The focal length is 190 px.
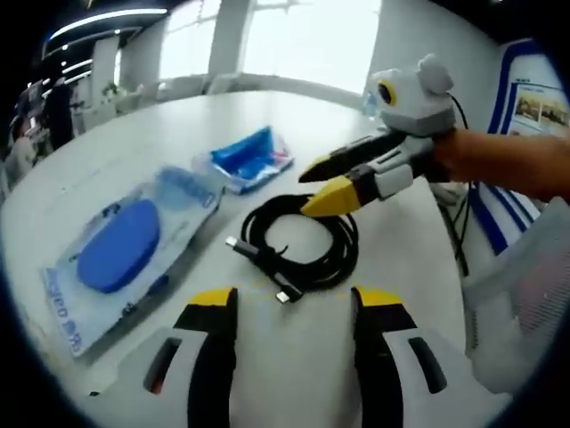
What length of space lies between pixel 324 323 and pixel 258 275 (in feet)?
0.199

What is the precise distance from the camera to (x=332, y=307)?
4.90 inches

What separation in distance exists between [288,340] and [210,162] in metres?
0.189

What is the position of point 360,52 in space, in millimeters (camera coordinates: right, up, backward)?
(747, 1725, -1454)

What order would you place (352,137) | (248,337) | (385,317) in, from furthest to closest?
(352,137), (248,337), (385,317)

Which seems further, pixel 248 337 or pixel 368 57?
pixel 368 57

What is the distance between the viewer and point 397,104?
136 millimetres

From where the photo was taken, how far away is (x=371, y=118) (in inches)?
44.47

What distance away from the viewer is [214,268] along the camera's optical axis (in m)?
0.133

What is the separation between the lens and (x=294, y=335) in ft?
0.341

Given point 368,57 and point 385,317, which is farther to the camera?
point 368,57

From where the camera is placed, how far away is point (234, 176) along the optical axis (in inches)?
8.04

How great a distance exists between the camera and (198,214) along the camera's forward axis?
14.8 cm

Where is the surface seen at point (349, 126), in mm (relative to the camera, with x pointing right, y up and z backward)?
(229, 330, -687)

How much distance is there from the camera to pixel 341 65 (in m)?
1.636

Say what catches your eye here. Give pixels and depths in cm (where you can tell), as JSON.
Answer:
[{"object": "blue plastic packet", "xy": [249, 156], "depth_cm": 25.2}, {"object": "coiled black cable", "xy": [303, 242]}, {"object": "round white table", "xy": [116, 152]}]

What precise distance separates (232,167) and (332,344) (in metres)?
0.214

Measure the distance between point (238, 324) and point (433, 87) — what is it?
0.237 m
